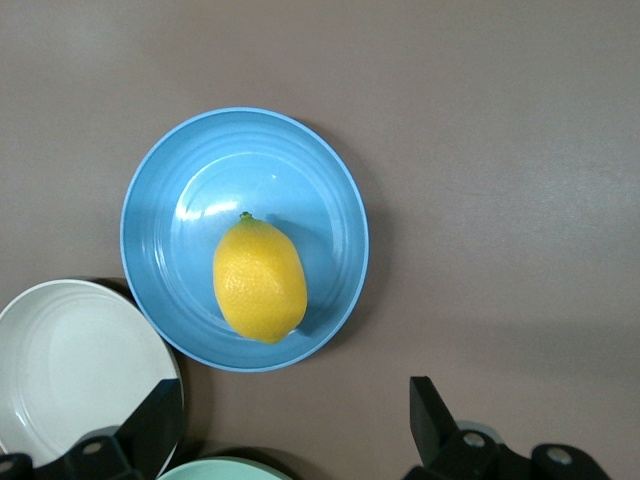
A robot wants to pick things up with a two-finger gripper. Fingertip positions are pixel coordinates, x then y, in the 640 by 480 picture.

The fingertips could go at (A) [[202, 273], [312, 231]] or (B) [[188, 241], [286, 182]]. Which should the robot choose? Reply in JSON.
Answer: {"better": "A", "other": "slips"}

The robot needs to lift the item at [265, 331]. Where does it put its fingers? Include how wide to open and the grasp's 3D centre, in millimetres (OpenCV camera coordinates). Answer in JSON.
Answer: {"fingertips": [[206, 275], [326, 274]], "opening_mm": 90, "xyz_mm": [-41, 24, 276]}

